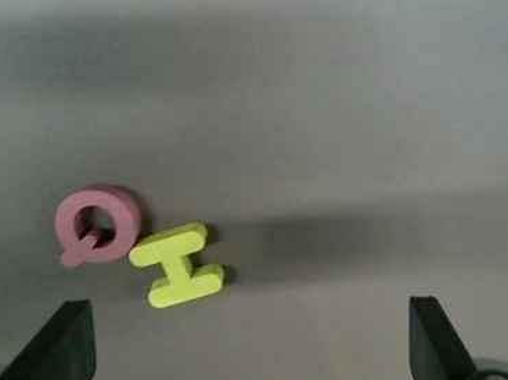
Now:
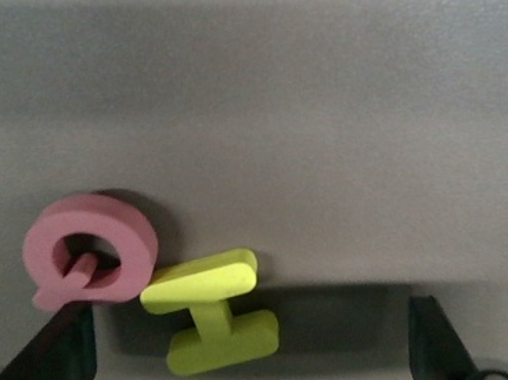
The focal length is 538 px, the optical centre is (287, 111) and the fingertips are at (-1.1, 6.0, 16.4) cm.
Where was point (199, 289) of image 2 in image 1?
[167, 250]
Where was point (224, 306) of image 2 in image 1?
[185, 259]
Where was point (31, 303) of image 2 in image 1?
[59, 261]
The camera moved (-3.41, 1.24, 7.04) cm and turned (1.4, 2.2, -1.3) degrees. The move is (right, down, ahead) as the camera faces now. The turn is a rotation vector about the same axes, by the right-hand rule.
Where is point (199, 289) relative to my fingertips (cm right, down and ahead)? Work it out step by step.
Match in image 1: (167, 250)
Lens distortion: small
Without the rotation = (167, 250) rotated by (-1.4, -2.2, 1.3) degrees = (141, 262)
Parallax in x = 141 - 199 = -58 px
Pixels from centre = 141 - 287 = -146 px
Depth = (focal length * move right - pixels from centre * move ahead) / parallax = (538 * (-3.41) - (-146) * 7.04) / (-58) = (-1834.58 - (-1027.84)) / (-58) = -806.74 / (-58) = 13.9 cm
Right of the camera = (x - centre x) * depth / focal length = (199 - 287) * 13.9 / 538 = -2.3 cm
Down from the camera = (y - centre y) * depth / focal length = (289 - 111) * 13.9 / 538 = 4.6 cm
From the fingertips = (right, down, depth) - fingertips = (-2.3, 4.6, 13.9) - (-1.1, 6.0, 16.4) = (-1.2, -1.4, -2.5) cm
Between the fingers? maybe
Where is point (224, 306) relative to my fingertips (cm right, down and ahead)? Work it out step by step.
Match in image 1: (185, 259)
Lens distortion: small
Without the rotation = (185, 259) rotated by (-1.4, -2.2, 1.3) degrees = (159, 272)
Parallax in x = 159 - 224 = -65 px
Pixels from centre = 159 - 287 = -128 px
Depth = (focal length * move right - pixels from centre * move ahead) / parallax = (538 * (-3.41) - (-128) * 7.04) / (-65) = (-1834.58 - (-901.12)) / (-65) = -933.46 / (-65) = 14.4 cm
Right of the camera = (x - centre x) * depth / focal length = (224 - 287) * 14.4 / 538 = -1.7 cm
Down from the camera = (y - centre y) * depth / focal length = (306 - 111) * 14.4 / 538 = 5.2 cm
From the fingertips = (right, down, depth) - fingertips = (-1.7, 5.2, 14.4) - (-1.1, 6.0, 16.4) = (-0.6, -0.8, -2.0) cm
Between the fingers? yes
